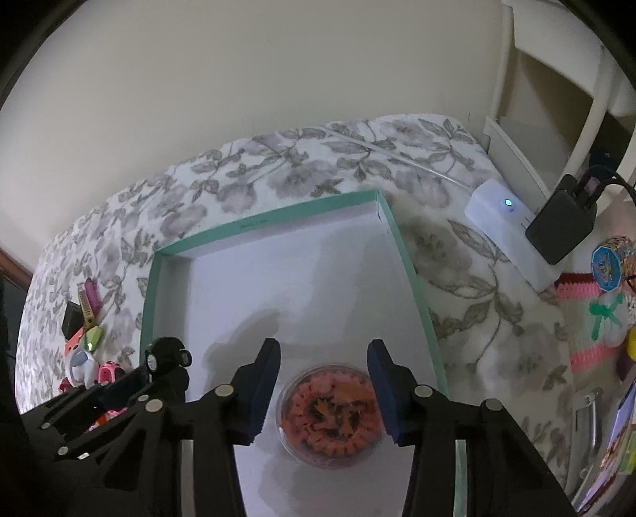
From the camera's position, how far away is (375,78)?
0.259 metres

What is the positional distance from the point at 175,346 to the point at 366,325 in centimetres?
14.9

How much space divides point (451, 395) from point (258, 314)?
163mm

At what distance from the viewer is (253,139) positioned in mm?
318

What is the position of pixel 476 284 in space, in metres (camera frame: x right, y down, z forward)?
(0.130, 0.004, 0.177)

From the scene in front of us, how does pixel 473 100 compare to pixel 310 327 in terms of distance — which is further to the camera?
pixel 473 100

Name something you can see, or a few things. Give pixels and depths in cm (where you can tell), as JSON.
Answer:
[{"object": "box", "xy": [258, 225], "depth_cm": 21.4}, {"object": "black adapter", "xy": [561, 227]}, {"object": "car", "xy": [167, 352], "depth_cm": 15.2}]

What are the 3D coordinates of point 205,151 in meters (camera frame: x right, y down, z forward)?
(-0.199, -0.220, 0.340)

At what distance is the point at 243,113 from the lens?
0.300 metres

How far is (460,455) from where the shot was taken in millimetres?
101

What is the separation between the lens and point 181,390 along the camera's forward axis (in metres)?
0.138

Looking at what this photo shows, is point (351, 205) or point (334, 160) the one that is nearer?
point (351, 205)

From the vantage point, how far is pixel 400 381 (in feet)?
0.267

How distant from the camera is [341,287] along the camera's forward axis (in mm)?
193

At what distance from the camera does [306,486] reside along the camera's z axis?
0.129m

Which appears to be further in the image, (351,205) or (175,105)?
(175,105)

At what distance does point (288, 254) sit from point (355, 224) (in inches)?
2.60

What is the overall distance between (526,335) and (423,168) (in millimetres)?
205
